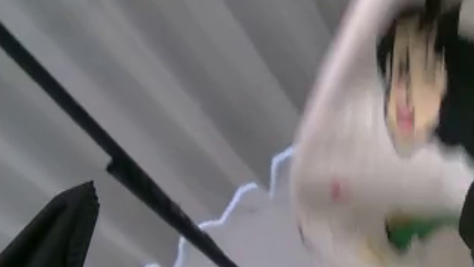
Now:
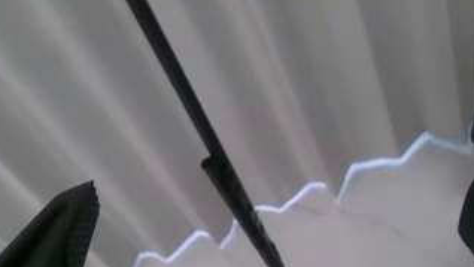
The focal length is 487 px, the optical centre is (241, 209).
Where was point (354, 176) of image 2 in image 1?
[279, 168]
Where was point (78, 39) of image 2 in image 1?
out of view
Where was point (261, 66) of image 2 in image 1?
[156, 87]
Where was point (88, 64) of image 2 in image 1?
out of view
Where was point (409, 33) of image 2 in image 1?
[282, 21]
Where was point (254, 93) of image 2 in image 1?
[158, 114]
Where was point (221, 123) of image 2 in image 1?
[135, 151]
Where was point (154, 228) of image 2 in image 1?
out of view
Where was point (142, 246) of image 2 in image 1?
out of view
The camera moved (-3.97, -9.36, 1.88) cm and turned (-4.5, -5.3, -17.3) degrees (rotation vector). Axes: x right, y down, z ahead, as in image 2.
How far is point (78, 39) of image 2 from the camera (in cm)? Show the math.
Match in image 1: out of view, so can't triangulate
Depth by eye ≈ 117.7 cm
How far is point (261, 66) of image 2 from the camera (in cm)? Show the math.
Match in image 1: (156, 87)
Lens distortion: small
Without the rotation = (156, 87) rotated by (4.5, 5.3, 17.3) degrees = (246, 34)
Disparity in y = 34 - 66 = -32 px
Pixels from centre = 34 - 209 = -175 px
Depth = (focal length · move down - pixels from centre · move ahead) / disparity = (487 · (-9.36) - (-175) · 1.88) / (-32) = (-4558.32 - (-329)) / (-32) = -4229.32 / (-32) = 132.2 cm
